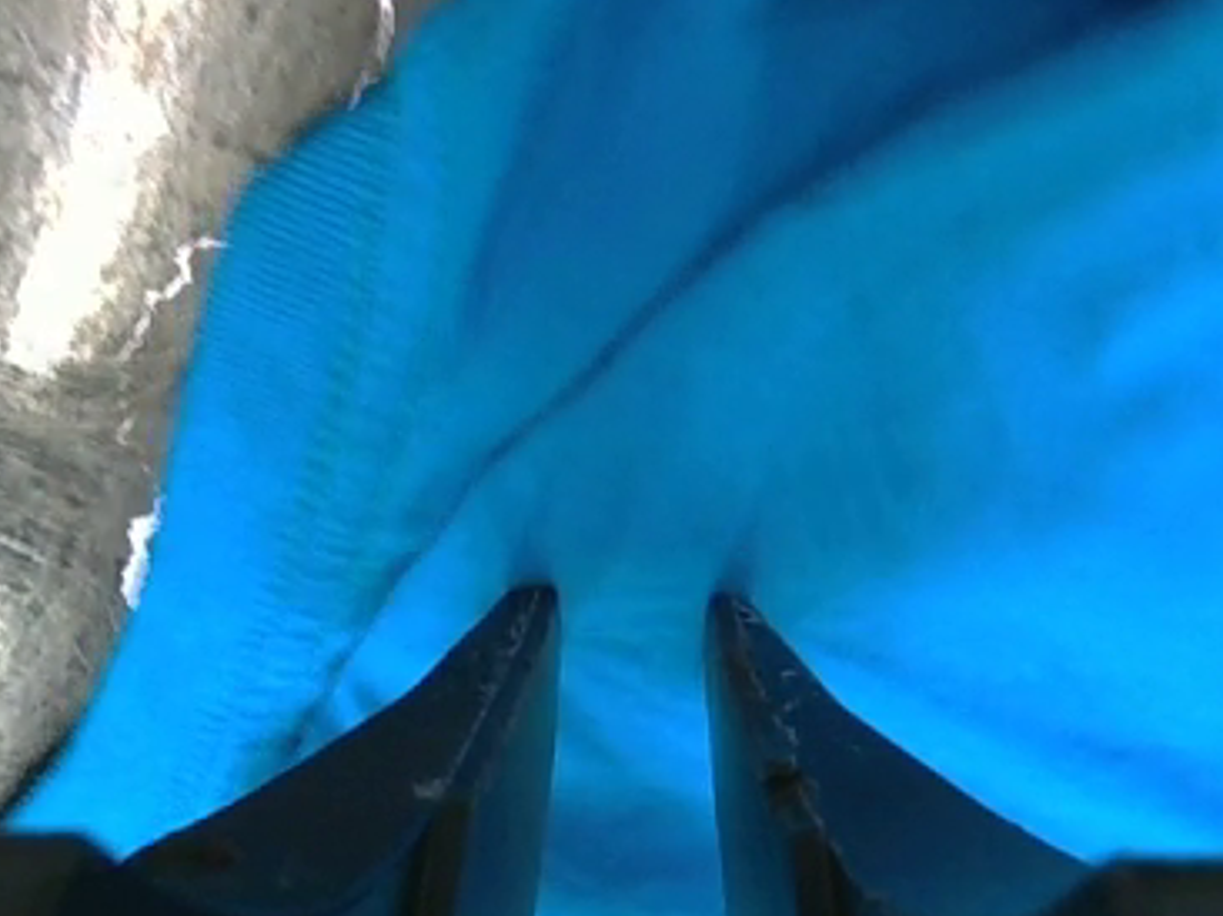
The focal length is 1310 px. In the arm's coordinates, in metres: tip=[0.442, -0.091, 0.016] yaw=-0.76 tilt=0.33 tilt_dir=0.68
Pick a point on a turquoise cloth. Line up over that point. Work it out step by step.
Turquoise cloth: pixel (1047, 178)
Going straight down, the gripper lands at: (623, 625)
Offset right in the picture ≈ 0.039 m
Offset up in the picture ≈ 0.053 m
Picture right, in the arm's axes = (cos(yaw), sin(yaw)) = (cos(-0.76), sin(-0.76)) = (0.725, -0.689)
Picture up, in the arm's axes = (-sin(yaw), cos(yaw)) = (0.689, 0.725)
Move = offset right × picture right + offset up × picture up = 0.039 × (0.725, -0.689) + 0.053 × (0.689, 0.725) = (0.065, 0.012) m
Goal = tip + move = (0.442, -0.091) + (0.065, 0.012) = (0.507, -0.079) m
Length of the move = √(0.065² + 0.012²) = 0.066 m
Already lined up (within 0.02 m)? 0.066 ≥ 0.02, so no
